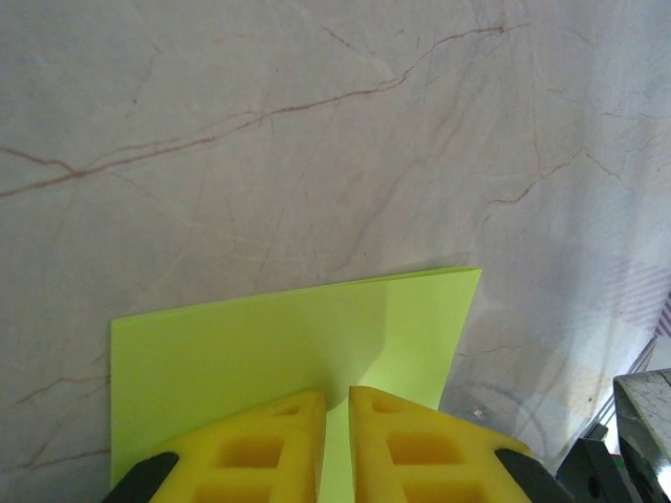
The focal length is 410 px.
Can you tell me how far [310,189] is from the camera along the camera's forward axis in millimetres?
73

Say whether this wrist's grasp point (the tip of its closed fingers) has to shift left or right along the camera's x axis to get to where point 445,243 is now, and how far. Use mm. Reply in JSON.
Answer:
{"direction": "right", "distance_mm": 30}

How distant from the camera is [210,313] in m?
0.065

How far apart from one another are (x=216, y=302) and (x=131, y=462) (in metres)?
0.028

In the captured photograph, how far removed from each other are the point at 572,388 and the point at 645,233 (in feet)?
0.390

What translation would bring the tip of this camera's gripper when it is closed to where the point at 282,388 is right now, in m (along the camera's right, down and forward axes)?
(-0.010, -0.008, -0.011)

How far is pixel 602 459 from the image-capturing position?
14.2cm

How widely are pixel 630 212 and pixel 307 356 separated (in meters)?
0.240

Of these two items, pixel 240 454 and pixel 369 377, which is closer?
pixel 240 454

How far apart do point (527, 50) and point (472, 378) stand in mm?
108

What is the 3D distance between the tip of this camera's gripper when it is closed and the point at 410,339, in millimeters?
28

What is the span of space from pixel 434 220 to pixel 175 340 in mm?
67

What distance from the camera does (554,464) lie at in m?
0.313

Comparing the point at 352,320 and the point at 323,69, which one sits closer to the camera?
the point at 323,69

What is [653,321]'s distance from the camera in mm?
463

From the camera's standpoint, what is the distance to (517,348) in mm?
174

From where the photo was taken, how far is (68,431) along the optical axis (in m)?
0.057

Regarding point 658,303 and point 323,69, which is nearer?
point 323,69

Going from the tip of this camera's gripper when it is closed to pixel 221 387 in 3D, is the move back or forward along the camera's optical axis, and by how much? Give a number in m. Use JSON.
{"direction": "back", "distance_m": 0.022}

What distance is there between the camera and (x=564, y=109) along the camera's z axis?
0.439ft

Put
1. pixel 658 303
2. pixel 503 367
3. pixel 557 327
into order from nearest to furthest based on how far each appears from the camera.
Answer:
1. pixel 503 367
2. pixel 557 327
3. pixel 658 303

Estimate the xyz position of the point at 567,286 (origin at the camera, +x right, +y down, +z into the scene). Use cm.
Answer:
(11.4, 1.6, 19.5)

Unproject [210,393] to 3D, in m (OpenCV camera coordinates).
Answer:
(-0.020, 0.024, 0.070)

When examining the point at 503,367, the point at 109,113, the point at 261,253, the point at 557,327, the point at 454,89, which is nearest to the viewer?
the point at 109,113

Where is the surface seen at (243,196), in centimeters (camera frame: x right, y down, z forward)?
(-1.3, -0.9, 6.4)

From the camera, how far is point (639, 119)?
19.3cm

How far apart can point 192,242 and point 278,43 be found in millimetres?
32
